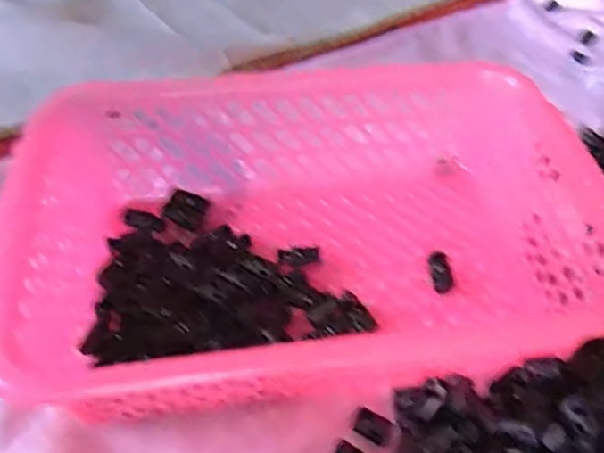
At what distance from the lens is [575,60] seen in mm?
599

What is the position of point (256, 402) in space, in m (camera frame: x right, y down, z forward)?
(-0.022, 0.087, 0.334)

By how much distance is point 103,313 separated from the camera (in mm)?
370

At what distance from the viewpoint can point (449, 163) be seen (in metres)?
0.460

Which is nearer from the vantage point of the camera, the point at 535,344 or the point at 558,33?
the point at 535,344

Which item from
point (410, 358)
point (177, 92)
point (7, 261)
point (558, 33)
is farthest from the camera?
point (558, 33)

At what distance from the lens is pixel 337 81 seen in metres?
0.426

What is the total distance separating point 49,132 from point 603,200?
301 millimetres

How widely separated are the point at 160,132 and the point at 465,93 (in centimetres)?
19.7

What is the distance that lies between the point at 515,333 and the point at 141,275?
0.692 feet

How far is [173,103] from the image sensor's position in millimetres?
418

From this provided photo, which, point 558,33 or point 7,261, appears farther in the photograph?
point 558,33

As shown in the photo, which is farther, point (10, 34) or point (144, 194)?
point (10, 34)

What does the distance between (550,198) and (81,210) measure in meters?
0.273

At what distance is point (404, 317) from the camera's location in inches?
14.94

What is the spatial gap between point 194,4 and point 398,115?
28.3 cm

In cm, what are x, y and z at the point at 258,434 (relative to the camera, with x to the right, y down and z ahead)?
(-2.1, 10.1, 32.8)

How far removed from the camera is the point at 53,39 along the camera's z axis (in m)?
0.570

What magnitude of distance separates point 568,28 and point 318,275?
41.1 cm

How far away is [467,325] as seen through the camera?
0.376m

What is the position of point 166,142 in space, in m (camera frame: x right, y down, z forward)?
(-0.085, -0.053, 0.431)

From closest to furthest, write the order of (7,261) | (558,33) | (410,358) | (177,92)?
1. (7,261)
2. (410,358)
3. (177,92)
4. (558,33)

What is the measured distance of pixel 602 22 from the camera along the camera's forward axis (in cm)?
65.2
